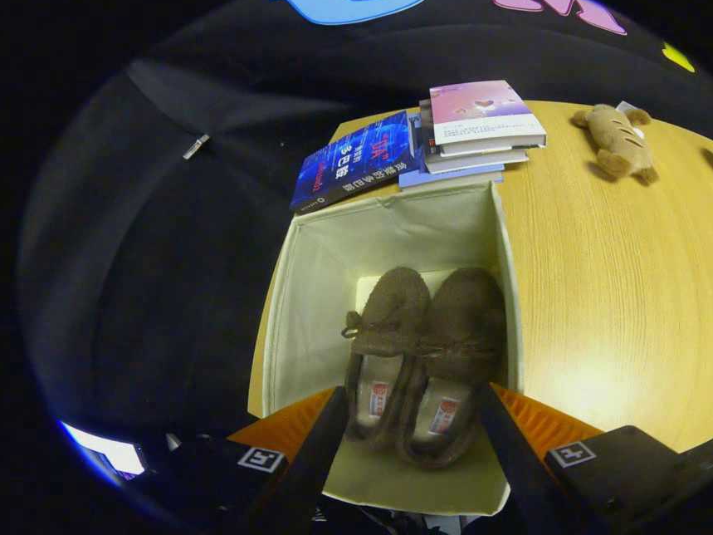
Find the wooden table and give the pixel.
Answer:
[641, 292]

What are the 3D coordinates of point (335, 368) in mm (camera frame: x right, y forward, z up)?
(-31, 318, -142)

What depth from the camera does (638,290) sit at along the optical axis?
0.662ft

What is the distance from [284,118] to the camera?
76.2 centimetres

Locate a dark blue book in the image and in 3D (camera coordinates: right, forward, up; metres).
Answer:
(358, 161), at (-0.004, 0.459, 0.218)

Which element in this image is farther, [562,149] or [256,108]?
[256,108]

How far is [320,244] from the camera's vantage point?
328 mm

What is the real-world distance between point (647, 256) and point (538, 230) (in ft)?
0.578

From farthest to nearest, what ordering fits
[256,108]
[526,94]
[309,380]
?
[256,108] → [526,94] → [309,380]

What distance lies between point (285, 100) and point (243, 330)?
847 mm

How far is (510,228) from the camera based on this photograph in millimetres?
336

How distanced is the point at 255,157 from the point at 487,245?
89.6 cm

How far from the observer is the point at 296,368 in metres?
0.265

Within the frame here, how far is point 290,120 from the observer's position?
77.1 cm

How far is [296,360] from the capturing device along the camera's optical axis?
0.268 m

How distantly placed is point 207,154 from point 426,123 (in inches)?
29.35

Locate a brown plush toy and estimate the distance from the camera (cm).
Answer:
(620, 140), 22.6 cm

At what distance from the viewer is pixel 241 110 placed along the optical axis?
0.692 metres

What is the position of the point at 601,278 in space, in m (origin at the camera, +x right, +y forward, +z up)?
(0.302, 0.240, -0.010)

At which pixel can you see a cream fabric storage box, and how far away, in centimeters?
[309,276], 31.1 centimeters

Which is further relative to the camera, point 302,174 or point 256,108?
point 256,108
